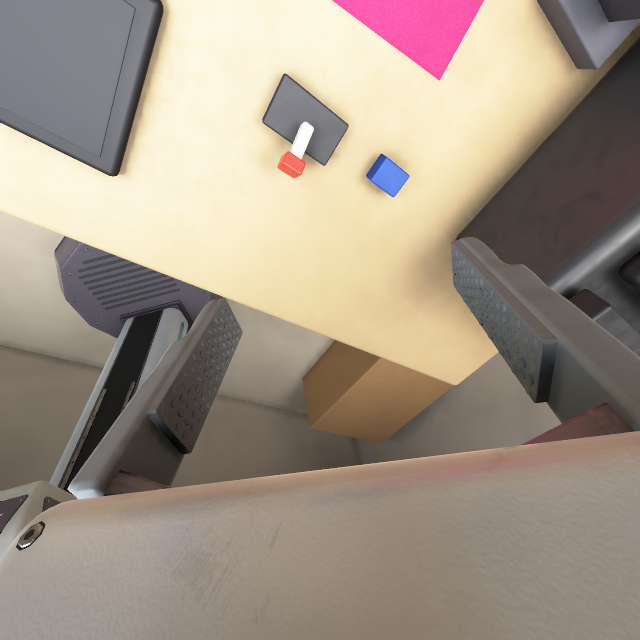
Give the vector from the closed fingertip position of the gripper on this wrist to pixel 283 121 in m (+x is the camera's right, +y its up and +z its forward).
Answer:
(-0.054, 0.241, 0.250)

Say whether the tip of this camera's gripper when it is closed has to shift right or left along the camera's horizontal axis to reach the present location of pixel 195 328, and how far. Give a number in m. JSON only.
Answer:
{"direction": "left", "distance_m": 0.060}

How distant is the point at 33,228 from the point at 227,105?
3.828 feet

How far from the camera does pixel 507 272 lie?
98 millimetres

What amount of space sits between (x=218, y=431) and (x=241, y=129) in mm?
1608

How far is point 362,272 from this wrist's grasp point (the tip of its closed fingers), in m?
0.454

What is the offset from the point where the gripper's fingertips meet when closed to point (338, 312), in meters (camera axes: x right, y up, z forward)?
(0.031, 0.002, 0.495)

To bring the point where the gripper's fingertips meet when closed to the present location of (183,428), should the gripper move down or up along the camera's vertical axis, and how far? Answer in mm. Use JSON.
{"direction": "down", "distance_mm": 49}

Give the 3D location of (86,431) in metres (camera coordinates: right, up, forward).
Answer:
(-0.571, -0.273, 0.755)

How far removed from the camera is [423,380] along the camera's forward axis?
153.2cm

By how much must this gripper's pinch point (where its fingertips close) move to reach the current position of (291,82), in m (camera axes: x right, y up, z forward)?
(-0.042, 0.273, 0.226)

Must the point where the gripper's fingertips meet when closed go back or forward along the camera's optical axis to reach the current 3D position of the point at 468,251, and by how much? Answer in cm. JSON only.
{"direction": "back", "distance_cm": 2.7}

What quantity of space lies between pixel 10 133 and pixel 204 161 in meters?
0.220

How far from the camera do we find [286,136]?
407 millimetres

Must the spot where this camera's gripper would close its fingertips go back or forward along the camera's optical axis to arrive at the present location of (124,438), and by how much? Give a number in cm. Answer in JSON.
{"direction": "back", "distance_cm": 6.1}

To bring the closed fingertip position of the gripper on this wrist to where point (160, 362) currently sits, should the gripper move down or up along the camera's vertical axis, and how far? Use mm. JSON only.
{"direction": "down", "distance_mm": 29}

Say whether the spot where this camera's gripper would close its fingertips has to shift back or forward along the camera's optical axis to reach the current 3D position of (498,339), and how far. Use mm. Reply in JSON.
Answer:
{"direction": "back", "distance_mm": 46}

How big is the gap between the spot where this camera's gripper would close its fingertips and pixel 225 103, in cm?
37.7

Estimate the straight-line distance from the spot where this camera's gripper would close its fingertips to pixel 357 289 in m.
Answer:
0.472

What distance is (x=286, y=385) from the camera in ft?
6.300
